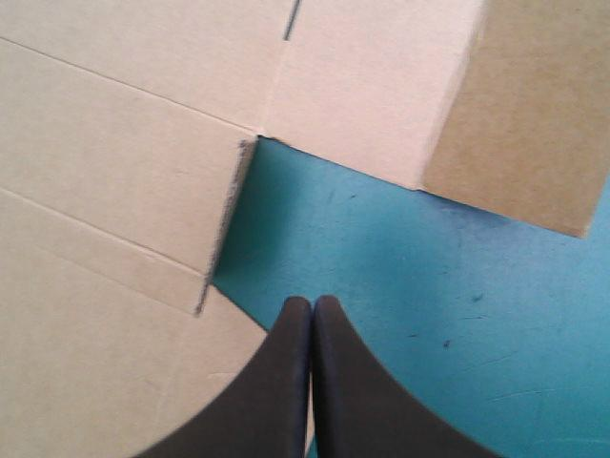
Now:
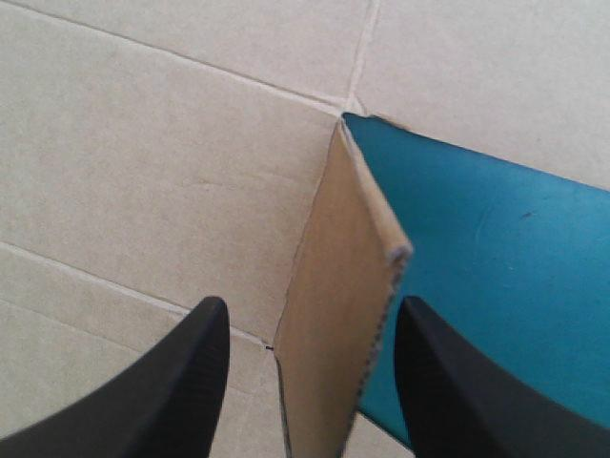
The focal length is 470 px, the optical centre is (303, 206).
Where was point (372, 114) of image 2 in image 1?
[272, 136]
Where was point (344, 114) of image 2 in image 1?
[258, 136]
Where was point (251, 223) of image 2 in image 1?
[202, 197]
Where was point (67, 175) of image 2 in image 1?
[97, 165]
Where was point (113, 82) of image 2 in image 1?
[135, 114]
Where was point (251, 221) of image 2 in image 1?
[202, 195]
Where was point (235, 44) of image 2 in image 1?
[204, 97]
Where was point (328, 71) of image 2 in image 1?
[251, 113]
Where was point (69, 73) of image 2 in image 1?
[110, 108]
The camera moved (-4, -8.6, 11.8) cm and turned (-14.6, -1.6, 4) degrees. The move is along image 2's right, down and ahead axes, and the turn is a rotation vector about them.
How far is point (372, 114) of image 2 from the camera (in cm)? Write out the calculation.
Same point in image 1: (272, 136)
Lens distortion: small
Corrected for the turn = (272, 136) rotated by (14.6, 1.6, -4) degrees = (274, 8)
Disparity in y = 8 - 114 = -106 px
Pixels from centre = 8 - 206 = -198 px
Depth = (focal length × move down - pixels from centre × move ahead) / disparity = (470 × (-8.6) - (-198) × 11.8) / (-106) = (-4042 - (-2336.4)) / (-106) = -1705.6 / (-106) = 16.1 cm
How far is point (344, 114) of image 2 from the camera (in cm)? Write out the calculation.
Same point in image 1: (258, 136)
Lens distortion: small
Corrected for the turn = (258, 136) rotated by (14.6, 1.6, -4) degrees = (259, 9)
Disparity in y = 9 - 114 = -105 px
Pixels from centre = 9 - 206 = -197 px
Depth = (focal length × move down - pixels from centre × move ahead) / disparity = (470 × (-8.6) - (-197) × 11.8) / (-105) = (-4042 - (-2324.6)) / (-105) = -1717.4 / (-105) = 16.4 cm
